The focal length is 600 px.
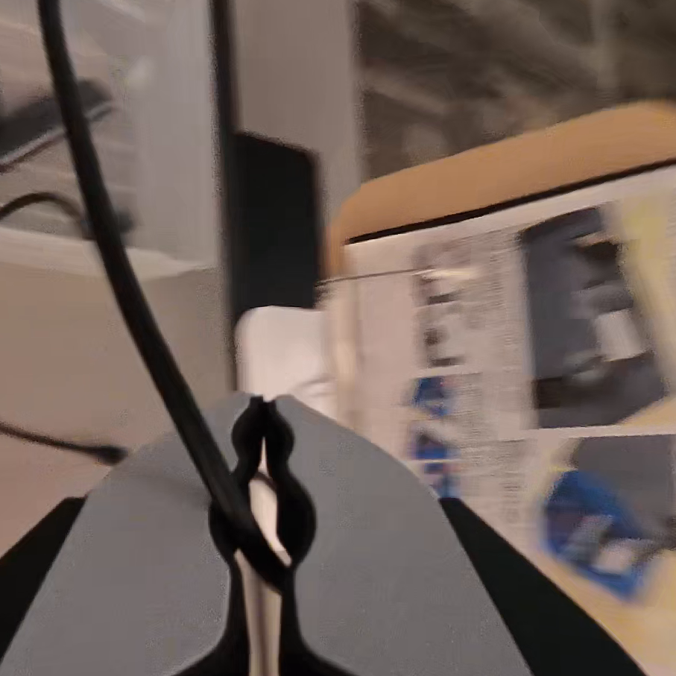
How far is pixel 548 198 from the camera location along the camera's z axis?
39.1 centimetres

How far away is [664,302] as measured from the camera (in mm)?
357

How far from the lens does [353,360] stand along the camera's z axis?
0.430 metres

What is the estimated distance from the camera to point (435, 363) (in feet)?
1.341

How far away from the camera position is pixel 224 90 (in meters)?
0.581

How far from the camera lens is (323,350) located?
60.0 cm

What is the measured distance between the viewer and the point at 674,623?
0.328 meters

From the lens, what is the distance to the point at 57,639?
0.064 metres

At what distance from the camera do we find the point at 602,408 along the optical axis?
0.362 meters
